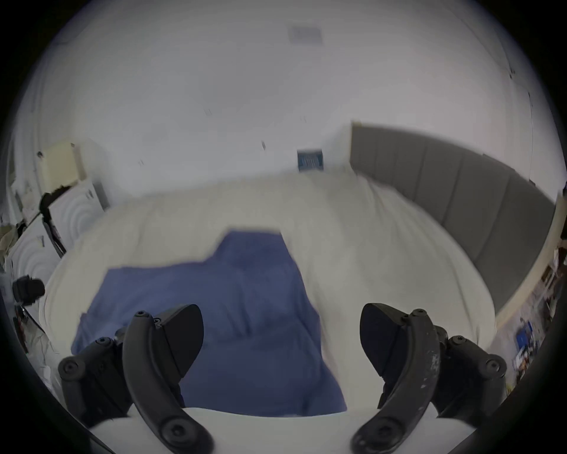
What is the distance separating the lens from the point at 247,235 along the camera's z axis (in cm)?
45.2

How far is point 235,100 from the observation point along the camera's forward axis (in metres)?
0.830

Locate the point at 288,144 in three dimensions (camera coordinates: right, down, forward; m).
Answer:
(0.031, -0.552, 1.026)

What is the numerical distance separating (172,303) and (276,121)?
1.084 m

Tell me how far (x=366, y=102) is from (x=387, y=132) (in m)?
0.555

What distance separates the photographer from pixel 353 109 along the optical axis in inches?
35.90

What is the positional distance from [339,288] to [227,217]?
0.451 m

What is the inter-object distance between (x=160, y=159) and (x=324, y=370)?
4.679 feet

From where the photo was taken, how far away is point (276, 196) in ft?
2.308

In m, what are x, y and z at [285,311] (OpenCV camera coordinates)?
(0.003, 0.159, 0.291)

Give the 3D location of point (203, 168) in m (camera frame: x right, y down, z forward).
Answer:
(-0.562, -0.411, 1.043)

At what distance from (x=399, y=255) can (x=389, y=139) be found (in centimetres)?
53.2

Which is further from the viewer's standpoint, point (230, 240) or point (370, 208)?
point (370, 208)

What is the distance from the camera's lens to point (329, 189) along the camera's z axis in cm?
71.1

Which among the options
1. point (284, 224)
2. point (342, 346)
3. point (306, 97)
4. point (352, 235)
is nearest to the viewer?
point (342, 346)

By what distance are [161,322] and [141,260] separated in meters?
0.540

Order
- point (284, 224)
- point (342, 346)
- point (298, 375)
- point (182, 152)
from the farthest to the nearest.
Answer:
1. point (182, 152)
2. point (284, 224)
3. point (342, 346)
4. point (298, 375)

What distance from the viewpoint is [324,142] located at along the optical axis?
1035mm

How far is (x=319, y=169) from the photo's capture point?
1.082 metres

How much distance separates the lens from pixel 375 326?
0.067 m

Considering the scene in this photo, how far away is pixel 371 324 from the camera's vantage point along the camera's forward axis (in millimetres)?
71

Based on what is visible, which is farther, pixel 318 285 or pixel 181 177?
pixel 181 177

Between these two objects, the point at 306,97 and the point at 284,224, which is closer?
the point at 284,224
